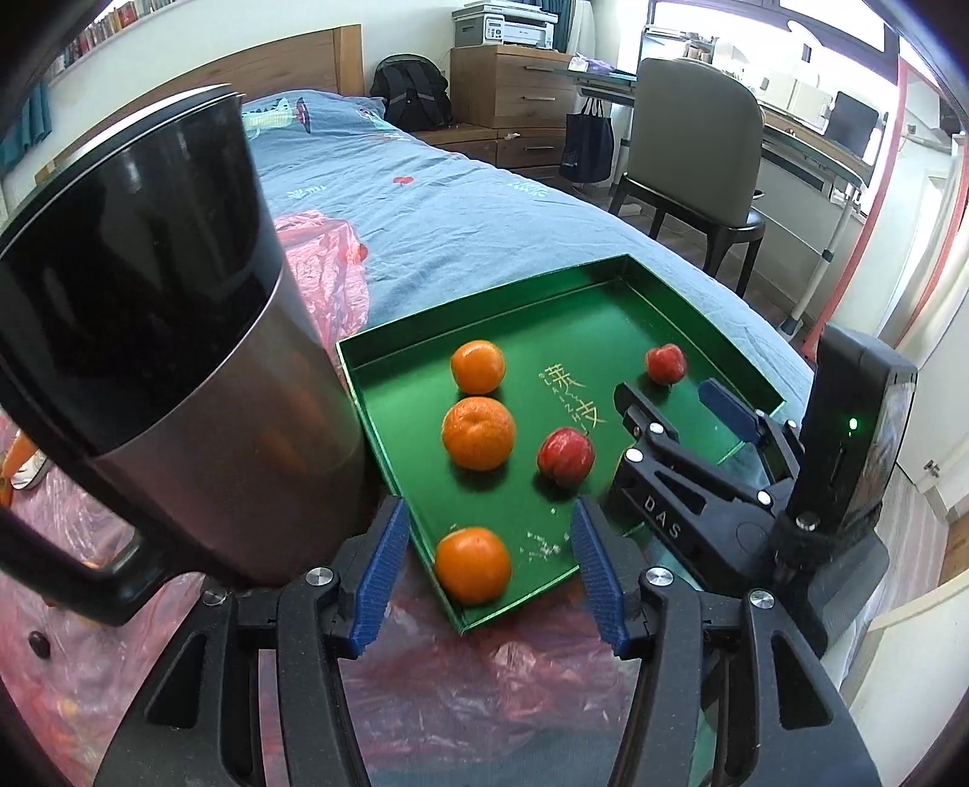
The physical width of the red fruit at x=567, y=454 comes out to 1.3 inches.
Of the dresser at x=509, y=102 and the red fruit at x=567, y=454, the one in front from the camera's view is the red fruit.
